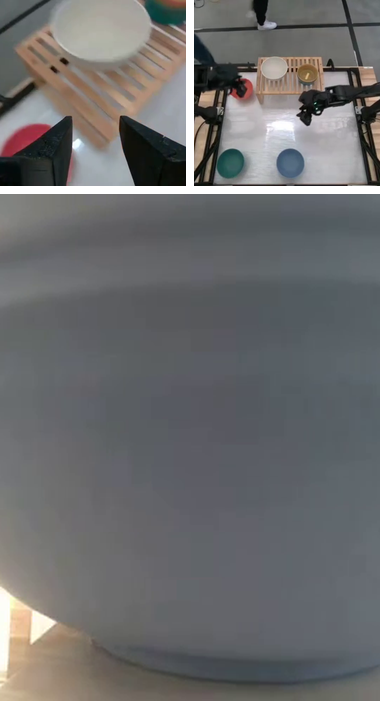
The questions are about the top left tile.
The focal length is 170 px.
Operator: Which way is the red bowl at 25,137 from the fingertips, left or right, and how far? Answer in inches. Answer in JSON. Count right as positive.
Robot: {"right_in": -5}
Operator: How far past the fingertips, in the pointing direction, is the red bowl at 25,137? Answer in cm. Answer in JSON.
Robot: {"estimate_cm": 22}
